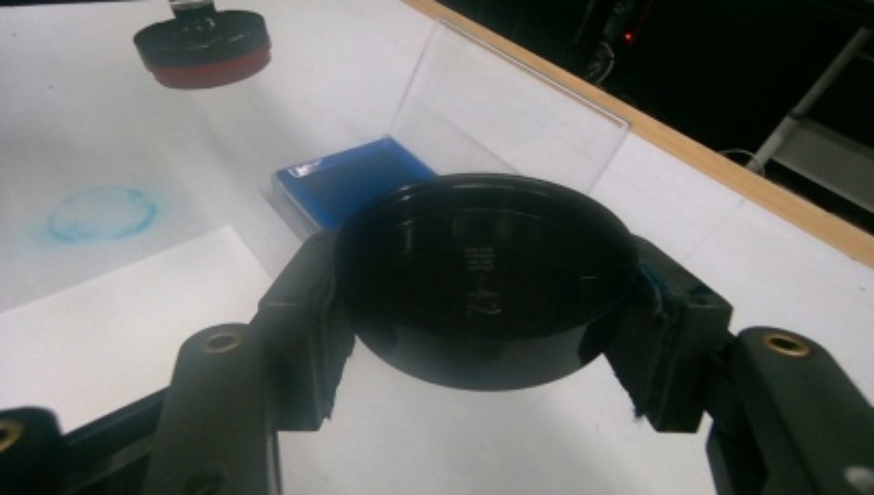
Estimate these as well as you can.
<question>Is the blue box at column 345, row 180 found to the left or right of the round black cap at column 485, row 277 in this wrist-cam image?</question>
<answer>left</answer>
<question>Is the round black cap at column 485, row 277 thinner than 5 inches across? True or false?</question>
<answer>true</answer>
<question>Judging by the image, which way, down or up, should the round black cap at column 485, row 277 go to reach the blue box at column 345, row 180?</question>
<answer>up</answer>
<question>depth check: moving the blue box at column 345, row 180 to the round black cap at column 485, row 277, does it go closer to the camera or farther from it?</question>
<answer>closer</answer>
